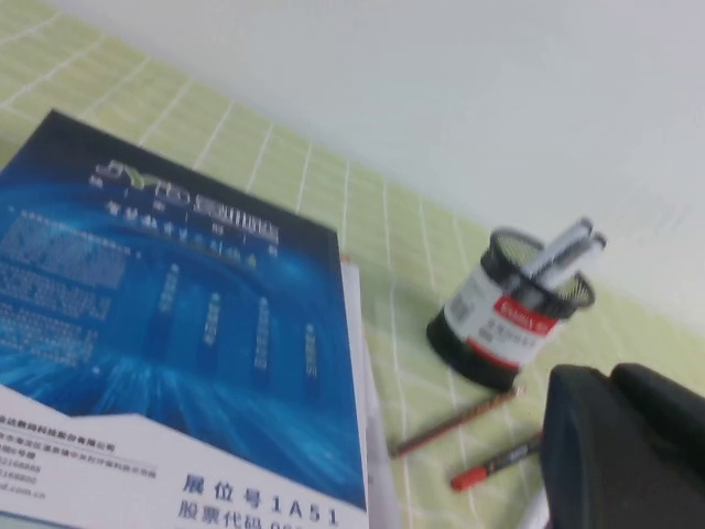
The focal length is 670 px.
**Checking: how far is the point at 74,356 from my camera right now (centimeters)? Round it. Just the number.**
30

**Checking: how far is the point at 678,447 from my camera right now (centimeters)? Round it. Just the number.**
8

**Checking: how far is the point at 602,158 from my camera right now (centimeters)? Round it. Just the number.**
77

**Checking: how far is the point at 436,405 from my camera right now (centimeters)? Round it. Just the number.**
47

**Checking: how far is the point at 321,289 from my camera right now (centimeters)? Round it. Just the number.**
43

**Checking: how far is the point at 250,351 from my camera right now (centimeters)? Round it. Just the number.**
35

